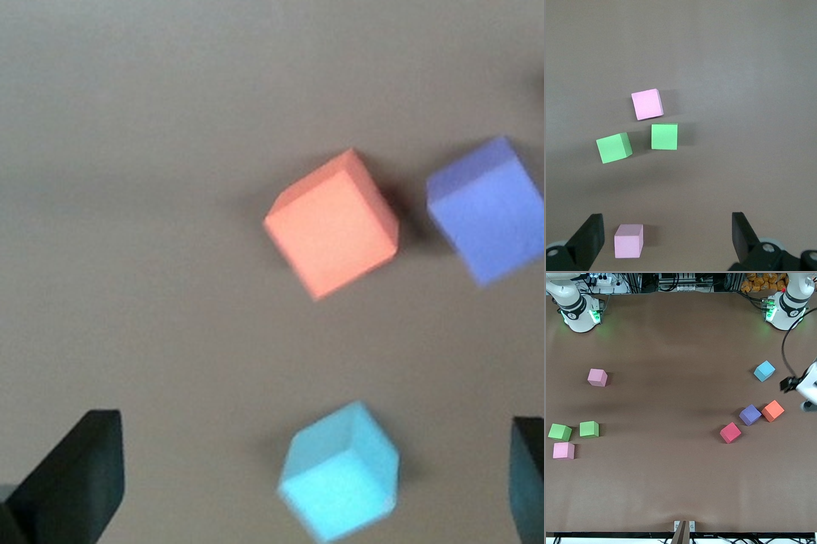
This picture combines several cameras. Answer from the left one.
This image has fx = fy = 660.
### i need the depth for the light blue block located at 339,471
1: 15.8 centimeters
2: 22.6 centimeters
3: 32.4 centimeters
4: 46.3 centimeters
4

### Wrist camera view: which way, up or down, to aim the gripper at the light blue block located at 339,471?
1: down
2: up
1

